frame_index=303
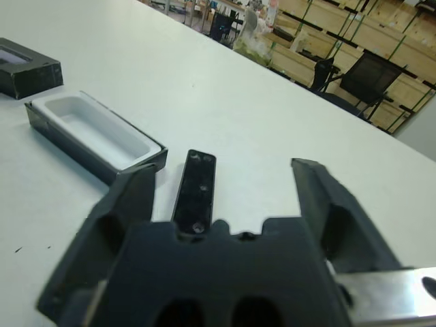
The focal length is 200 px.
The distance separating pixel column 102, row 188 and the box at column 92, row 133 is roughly 62 mm.
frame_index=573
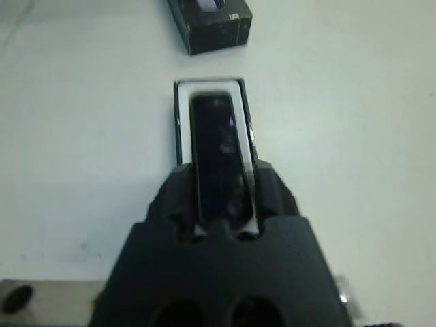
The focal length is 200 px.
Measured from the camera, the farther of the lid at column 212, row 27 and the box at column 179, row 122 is the lid.
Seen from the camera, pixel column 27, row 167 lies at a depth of 129 mm.
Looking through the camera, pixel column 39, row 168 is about 130 mm away.
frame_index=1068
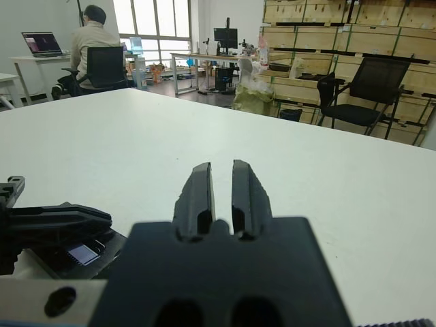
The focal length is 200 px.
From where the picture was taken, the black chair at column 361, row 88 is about 2051 mm away.
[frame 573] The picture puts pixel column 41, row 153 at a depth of 133 mm.
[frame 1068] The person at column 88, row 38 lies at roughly 1795 mm from the camera.
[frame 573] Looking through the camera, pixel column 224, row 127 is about 123 mm away.
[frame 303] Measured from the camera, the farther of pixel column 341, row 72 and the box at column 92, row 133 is pixel column 341, row 72.
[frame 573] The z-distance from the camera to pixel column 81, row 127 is 141 mm.
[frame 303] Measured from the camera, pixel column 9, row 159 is 137 mm away.
